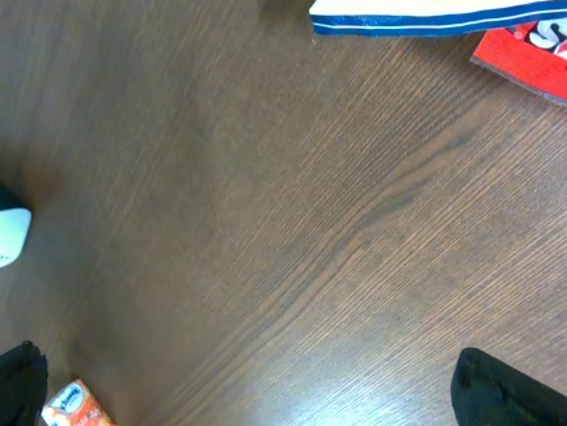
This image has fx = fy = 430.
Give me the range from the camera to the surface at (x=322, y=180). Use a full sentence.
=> Seen from the camera, the surface at (x=322, y=180) lies at a depth of 31.0 cm.
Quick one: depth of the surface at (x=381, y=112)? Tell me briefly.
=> The scene depth at the surface at (x=381, y=112) is 28.2 cm.
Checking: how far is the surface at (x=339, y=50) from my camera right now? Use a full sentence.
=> The surface at (x=339, y=50) appears at a camera distance of 28.0 cm.
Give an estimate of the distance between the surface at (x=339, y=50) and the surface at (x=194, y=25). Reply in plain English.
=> Straight-line distance, the surface at (x=339, y=50) to the surface at (x=194, y=25): 11.2 cm.
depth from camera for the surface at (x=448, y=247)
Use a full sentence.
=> The z-distance from the camera to the surface at (x=448, y=247) is 29.3 cm.
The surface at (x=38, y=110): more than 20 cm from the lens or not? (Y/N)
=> Y.
